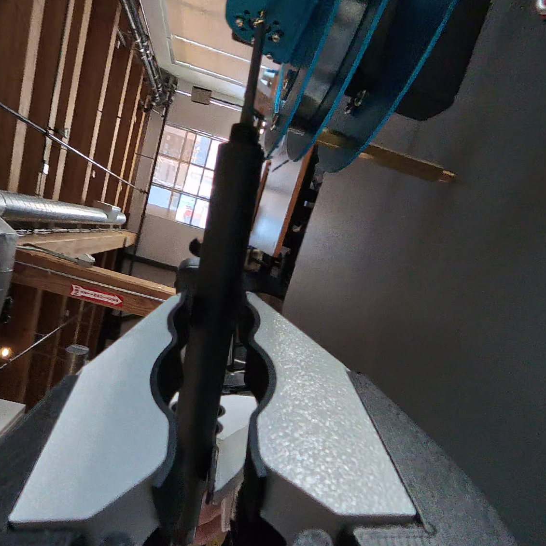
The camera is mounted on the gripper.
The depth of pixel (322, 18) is 12.3 centimetres.
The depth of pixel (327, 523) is 6.0 centimetres.
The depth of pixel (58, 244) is 440.5 centimetres.
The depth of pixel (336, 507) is 6.2 centimetres.
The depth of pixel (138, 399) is 8.0 centimetres.
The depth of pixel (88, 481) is 6.0 centimetres.
